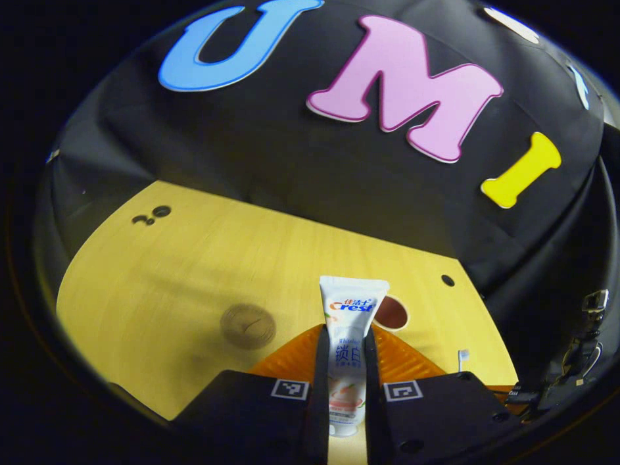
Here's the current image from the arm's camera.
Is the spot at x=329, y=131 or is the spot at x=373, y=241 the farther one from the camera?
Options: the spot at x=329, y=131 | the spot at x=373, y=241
the spot at x=373, y=241
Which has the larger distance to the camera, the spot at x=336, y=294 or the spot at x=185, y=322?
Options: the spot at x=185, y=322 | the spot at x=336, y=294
the spot at x=185, y=322
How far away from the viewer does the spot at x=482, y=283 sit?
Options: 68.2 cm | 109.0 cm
68.2 cm
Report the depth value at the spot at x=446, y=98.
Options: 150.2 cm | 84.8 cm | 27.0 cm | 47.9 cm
27.0 cm
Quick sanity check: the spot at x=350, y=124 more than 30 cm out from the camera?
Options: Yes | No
Yes
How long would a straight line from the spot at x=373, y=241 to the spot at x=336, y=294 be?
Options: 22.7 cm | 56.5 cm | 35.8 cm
56.5 cm
